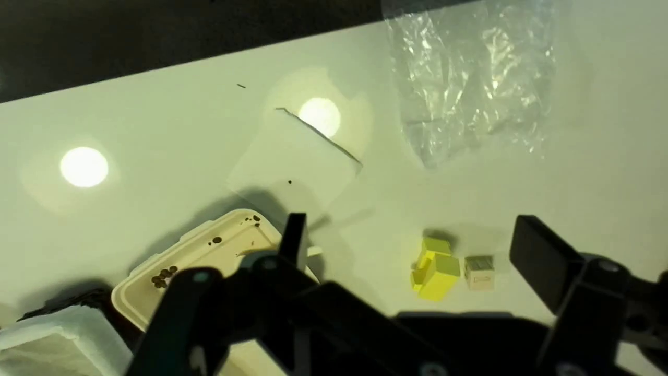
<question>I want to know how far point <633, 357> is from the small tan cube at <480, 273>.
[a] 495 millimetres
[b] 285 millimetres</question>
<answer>b</answer>
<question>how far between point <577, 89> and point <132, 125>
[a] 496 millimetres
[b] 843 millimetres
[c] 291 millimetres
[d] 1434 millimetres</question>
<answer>a</answer>
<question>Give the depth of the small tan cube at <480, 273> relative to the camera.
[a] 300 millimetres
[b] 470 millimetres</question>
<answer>b</answer>
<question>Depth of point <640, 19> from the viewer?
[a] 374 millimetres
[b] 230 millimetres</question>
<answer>a</answer>
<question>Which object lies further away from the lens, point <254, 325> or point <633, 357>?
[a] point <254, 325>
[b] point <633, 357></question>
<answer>b</answer>
